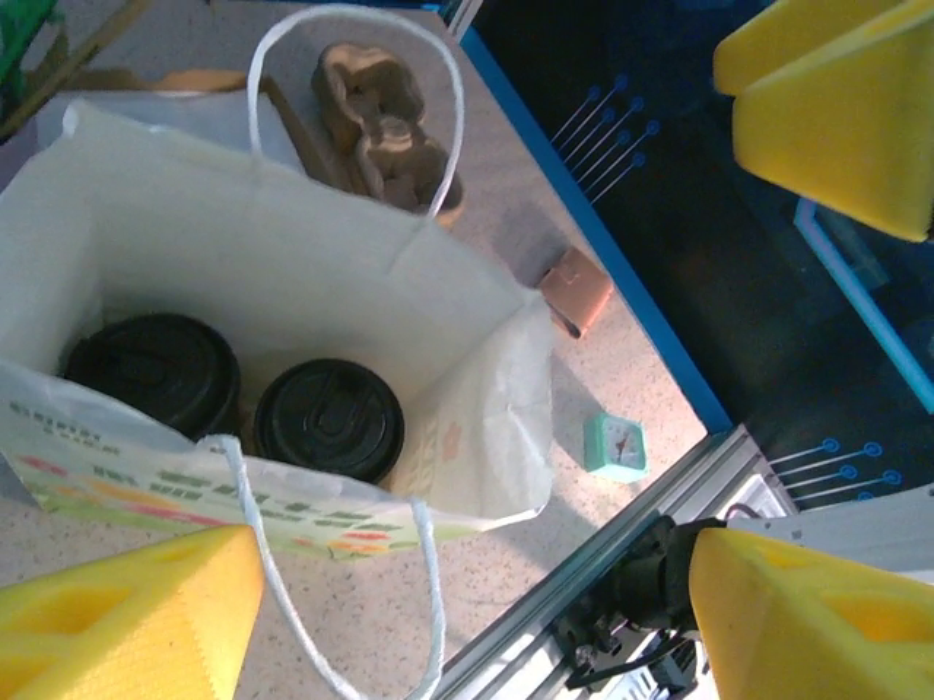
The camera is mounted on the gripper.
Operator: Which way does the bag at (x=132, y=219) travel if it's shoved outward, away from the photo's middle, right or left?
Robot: left
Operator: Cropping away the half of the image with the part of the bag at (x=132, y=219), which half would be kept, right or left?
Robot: right
